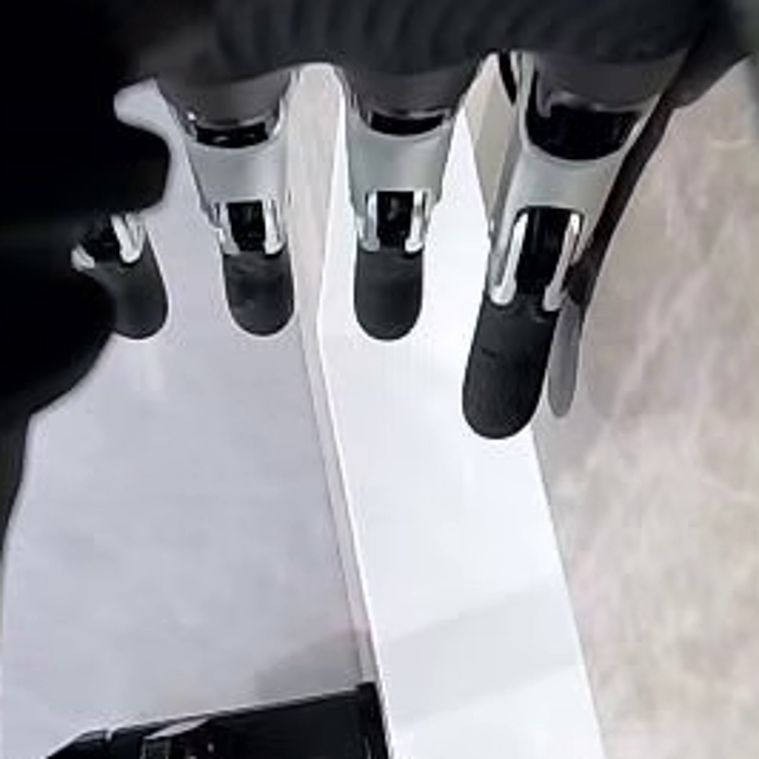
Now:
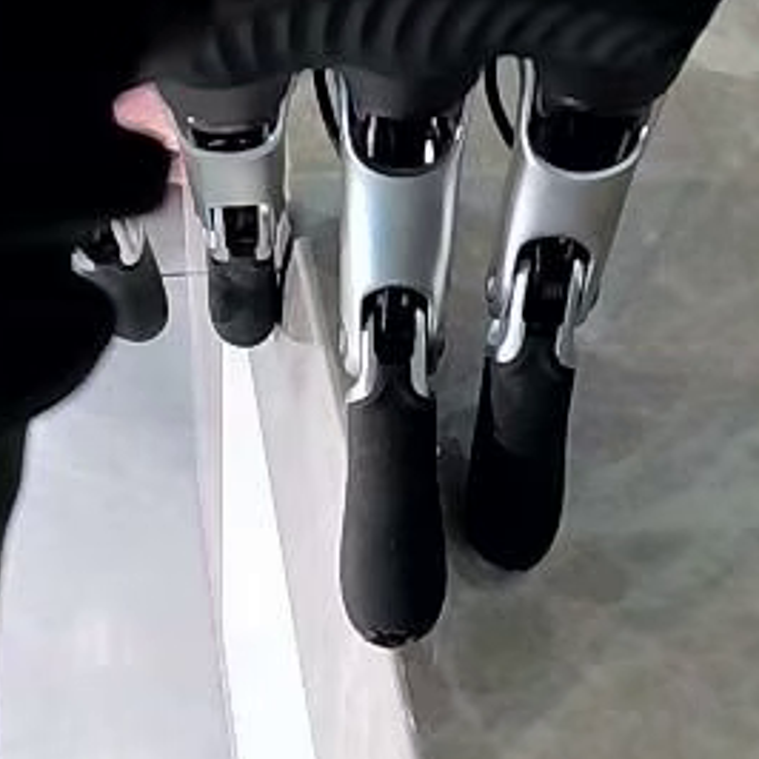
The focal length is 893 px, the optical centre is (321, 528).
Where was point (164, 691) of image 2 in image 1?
[265, 391]
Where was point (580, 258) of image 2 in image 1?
on the gripper
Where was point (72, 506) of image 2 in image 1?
hidden
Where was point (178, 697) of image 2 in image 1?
[280, 397]
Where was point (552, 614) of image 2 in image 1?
out of view
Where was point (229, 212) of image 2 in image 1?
on the gripper
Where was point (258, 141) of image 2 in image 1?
on the gripper
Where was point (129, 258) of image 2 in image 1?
on the gripper
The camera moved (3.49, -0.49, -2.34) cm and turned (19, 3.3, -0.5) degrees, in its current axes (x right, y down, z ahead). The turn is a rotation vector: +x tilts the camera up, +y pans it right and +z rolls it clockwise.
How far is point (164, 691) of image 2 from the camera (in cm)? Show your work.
Match in image 1: (265, 391)
Lens distortion: small
Without the rotation = (265, 391) rotated by (-19, -3.3, 0.5) degrees = (212, 689)
Parallax in x = 212 - 164 = 48 px
Pixels from centre = 212 - 321 = -109 px
Depth = (focal length · move right - pixels from centre · move ahead) / parallax = (893 · 3.49 - (-109) · (-2.34)) / 48 = (3116.57 - 255.06) / 48 = 2861.51 / 48 = 59.6 cm
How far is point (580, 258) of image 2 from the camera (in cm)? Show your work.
Match in image 1: it moves with the camera, so can't triangulate
Depth ≈ 11.9 cm
